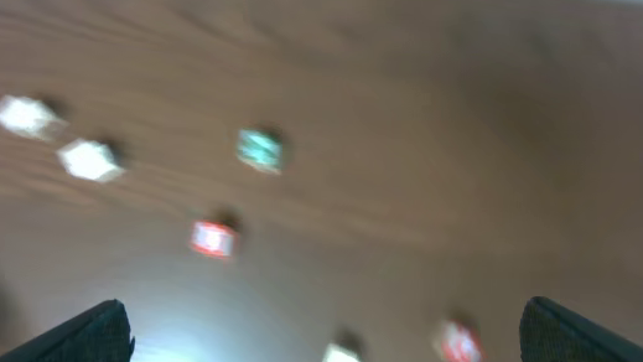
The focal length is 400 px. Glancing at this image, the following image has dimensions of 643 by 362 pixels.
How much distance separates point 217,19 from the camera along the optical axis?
0.48 metres

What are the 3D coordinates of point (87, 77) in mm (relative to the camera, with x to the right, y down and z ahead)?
(-276, -122, 468)

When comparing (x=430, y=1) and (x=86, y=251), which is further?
(x=430, y=1)

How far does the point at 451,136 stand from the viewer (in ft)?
1.52

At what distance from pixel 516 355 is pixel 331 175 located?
0.28 metres

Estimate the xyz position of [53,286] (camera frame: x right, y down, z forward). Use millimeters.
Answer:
(-290, 115, 429)

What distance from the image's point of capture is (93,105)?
1.517 ft

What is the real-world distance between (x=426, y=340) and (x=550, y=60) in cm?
35.9

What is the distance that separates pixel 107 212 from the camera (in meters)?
0.44

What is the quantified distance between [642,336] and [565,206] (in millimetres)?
158

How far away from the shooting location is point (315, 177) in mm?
454

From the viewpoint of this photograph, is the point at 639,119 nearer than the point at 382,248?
No

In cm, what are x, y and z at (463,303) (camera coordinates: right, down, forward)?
(15.4, 13.2, 43.5)

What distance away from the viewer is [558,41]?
487 millimetres

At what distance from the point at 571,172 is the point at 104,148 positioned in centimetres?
53.5

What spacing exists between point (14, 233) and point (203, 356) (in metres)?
0.25

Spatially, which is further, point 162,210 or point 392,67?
point 392,67

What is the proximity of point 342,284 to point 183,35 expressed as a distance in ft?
1.13

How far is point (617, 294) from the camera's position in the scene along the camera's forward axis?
1.439 ft

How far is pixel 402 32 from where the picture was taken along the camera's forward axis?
48.5 centimetres

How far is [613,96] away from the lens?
1.563 feet
